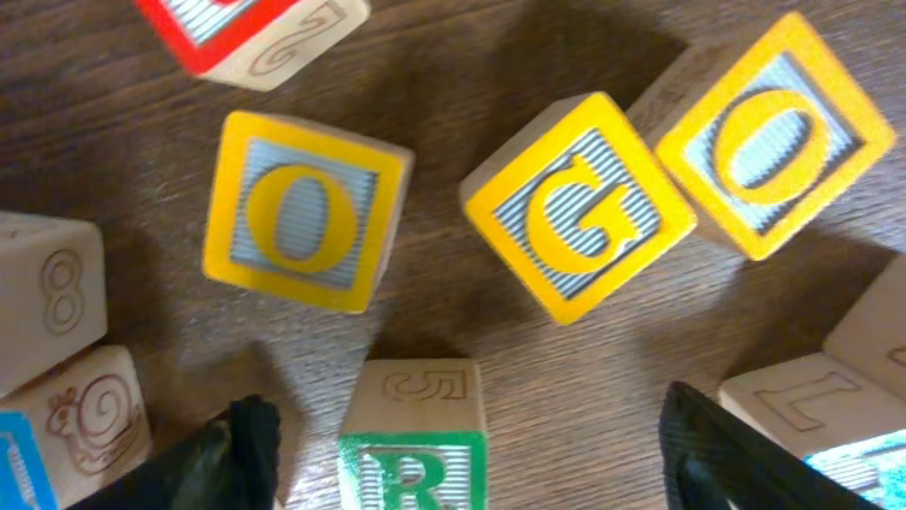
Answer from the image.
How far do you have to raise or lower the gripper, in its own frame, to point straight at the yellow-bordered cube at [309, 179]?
0.049 meters up

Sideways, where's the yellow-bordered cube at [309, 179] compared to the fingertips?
0.024 meters to the left

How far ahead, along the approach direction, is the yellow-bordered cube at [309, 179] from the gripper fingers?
0.005 meters

